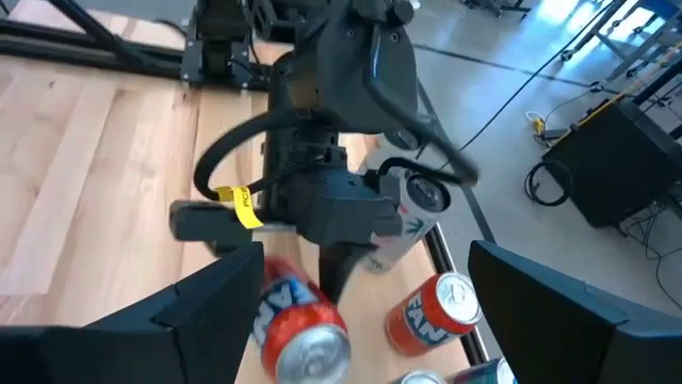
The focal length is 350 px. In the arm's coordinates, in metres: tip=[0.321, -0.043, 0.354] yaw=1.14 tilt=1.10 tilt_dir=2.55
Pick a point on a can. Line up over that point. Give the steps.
Can: pixel (437, 315)
Going straight down, the gripper lands at: (284, 374)
Error right in the image ≈ 0.158 m
Error up in the image ≈ 0.078 m
Image right, in the arm's axes = (cos(yaw), sin(yaw)) = (cos(1.14), sin(1.14)) = (0.418, 0.909)
Image up, in the arm's axes = (-sin(yaw), cos(yaw)) = (-0.909, 0.418)
Move = error right * image right + error up * image up = 0.158 * (0.418, 0.909) + 0.078 * (-0.909, 0.418) = (-0.005, 0.176) m
New position = tip + move = (0.321, -0.043) + (-0.005, 0.176) = (0.316, 0.133) m
Distance to move = sqrt((-0.005)^2 + 0.176^2) = 0.176 m
Lined up already (within 0.02 m)? 0.176 >= 0.02, so no
